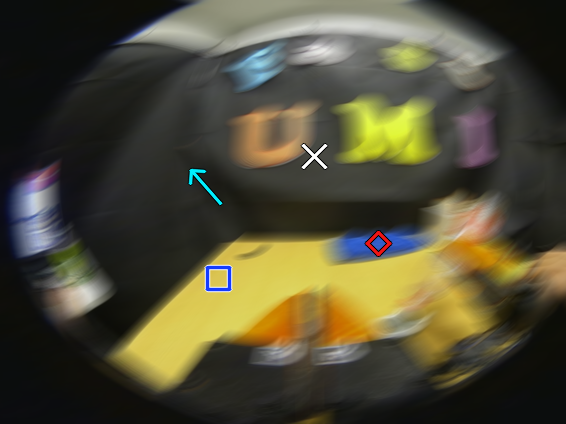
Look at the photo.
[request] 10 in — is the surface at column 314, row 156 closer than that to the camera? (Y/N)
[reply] N.
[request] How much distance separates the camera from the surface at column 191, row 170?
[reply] 30.3 in, roughly.
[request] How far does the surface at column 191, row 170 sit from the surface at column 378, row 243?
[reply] I'd say 32.7 in.
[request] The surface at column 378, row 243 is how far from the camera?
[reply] Around 21.8 in.
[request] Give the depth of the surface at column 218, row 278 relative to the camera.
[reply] The surface at column 218, row 278 sits about 17.8 in away.
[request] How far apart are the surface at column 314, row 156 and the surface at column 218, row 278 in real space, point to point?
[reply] Approximately 22.3 in.
